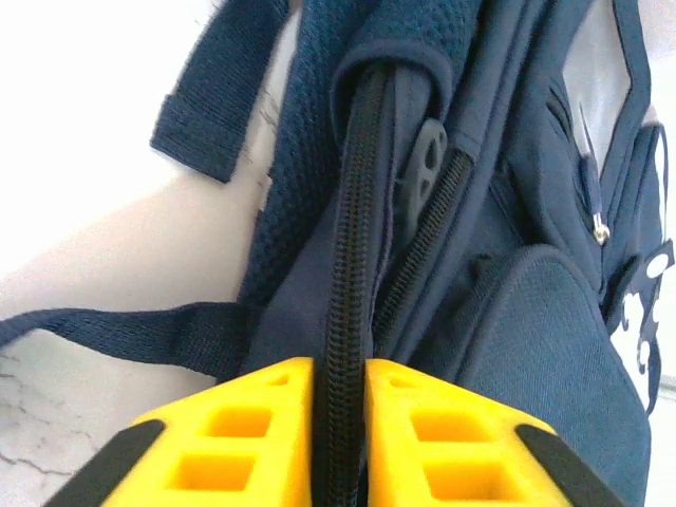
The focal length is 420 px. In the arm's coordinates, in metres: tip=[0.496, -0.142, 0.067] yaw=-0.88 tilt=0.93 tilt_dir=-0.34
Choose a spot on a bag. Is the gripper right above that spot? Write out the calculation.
Bag: pixel (528, 317)
Where the gripper would land: (258, 350)
Error right in the image ≈ 0.083 m
Error up in the image ≈ 0.001 m
Image right, in the arm's axes = (cos(yaw), sin(yaw)) = (cos(-0.88), sin(-0.88)) = (0.637, -0.771)
Image up, in the arm's axes = (-sin(yaw), cos(yaw)) = (0.771, 0.637)
Move = error right · image right + error up · image up = 0.083 · (0.637, -0.771) + 0.001 · (0.771, 0.637) = (0.054, -0.063) m
New position = tip + move = (0.496, -0.142) + (0.054, -0.063) = (0.550, -0.205) m
Length of the move = √(0.054² + (-0.063)²) = 0.083 m
Lined up (within 0.02 m)? 0.083 ≥ 0.02, so no
